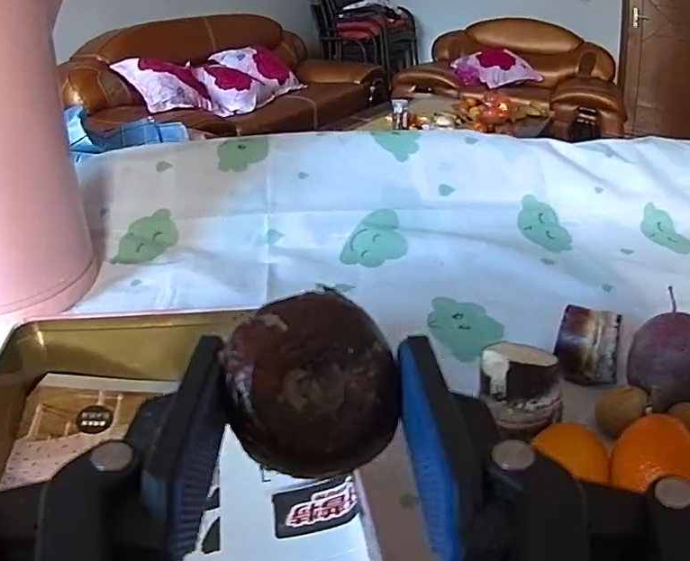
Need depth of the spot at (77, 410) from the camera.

about 24.3 cm

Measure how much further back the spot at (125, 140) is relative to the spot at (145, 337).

about 126.2 cm

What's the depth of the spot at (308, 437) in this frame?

about 10.2 cm

